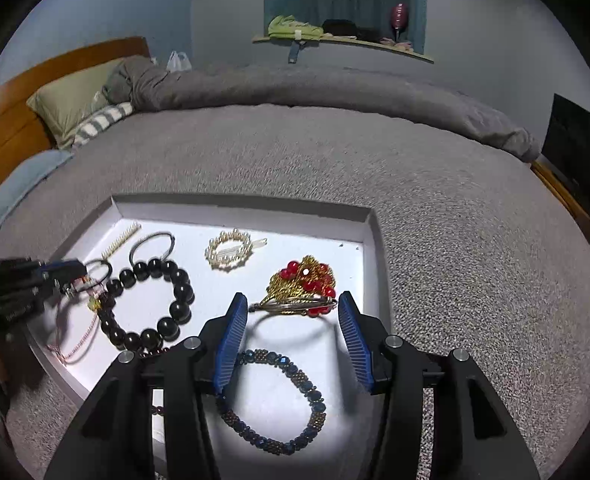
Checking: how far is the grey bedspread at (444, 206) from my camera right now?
0.240 m
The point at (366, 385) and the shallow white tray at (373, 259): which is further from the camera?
the shallow white tray at (373, 259)
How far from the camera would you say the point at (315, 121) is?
0.463 m
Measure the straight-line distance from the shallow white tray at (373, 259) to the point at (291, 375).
0.092 m
